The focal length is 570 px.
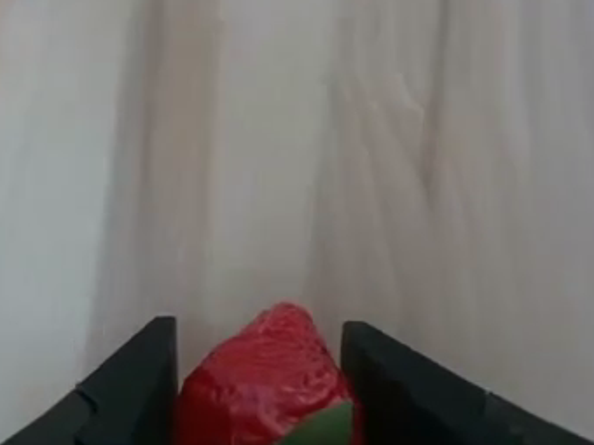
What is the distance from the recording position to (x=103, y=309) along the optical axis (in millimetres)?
120

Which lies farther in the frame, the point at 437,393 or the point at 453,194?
the point at 453,194

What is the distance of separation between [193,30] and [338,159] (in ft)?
0.15

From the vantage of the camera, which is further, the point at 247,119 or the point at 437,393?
the point at 247,119

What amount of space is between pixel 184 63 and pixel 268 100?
2.2 cm

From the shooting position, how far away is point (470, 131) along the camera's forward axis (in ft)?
0.44

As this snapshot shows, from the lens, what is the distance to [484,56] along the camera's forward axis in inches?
5.45

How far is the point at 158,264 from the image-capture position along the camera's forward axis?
12.3 cm

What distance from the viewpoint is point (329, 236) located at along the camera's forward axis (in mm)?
128

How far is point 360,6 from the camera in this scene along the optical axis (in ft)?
0.45

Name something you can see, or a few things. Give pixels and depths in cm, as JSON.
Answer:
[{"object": "red strawberry", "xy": [259, 403], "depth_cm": 8.4}]

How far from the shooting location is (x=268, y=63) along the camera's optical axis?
0.13m

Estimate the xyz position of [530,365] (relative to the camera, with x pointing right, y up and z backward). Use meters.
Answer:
(0.049, -0.031, -0.127)

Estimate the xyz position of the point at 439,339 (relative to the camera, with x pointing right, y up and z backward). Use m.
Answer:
(0.030, -0.026, -0.126)

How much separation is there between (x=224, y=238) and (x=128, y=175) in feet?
0.09

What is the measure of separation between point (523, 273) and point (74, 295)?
0.10m

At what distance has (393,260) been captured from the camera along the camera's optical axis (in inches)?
5.05
